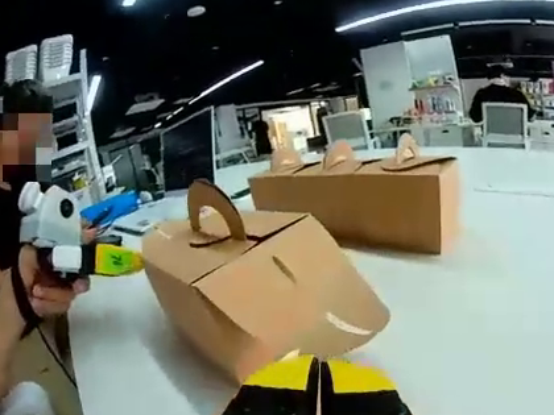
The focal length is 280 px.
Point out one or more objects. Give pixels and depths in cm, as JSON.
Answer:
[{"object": "table", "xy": [552, 293], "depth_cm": 12.8}]

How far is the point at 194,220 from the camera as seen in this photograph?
0.20 meters

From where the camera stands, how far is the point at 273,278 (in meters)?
0.15

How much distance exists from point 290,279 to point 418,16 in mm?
4971

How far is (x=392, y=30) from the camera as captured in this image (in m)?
3.95

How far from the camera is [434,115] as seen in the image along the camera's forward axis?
2.99 metres

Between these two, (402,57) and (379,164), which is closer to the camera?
(379,164)

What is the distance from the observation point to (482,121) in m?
1.85

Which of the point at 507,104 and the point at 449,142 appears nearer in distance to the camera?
the point at 507,104

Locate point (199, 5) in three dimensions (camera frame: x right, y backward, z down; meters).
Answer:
(-0.996, -2.532, -2.351)

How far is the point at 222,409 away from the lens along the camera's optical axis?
0.13 meters

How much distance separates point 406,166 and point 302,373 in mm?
226

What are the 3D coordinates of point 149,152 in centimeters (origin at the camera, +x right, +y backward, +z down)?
(-269.3, -533.8, -118.0)

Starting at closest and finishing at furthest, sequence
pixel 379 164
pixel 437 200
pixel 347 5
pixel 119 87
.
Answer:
1. pixel 437 200
2. pixel 379 164
3. pixel 347 5
4. pixel 119 87

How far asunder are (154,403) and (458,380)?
19.4 cm

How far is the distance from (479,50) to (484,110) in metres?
3.73

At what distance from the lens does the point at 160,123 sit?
17.423 feet

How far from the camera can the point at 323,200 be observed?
1.094ft
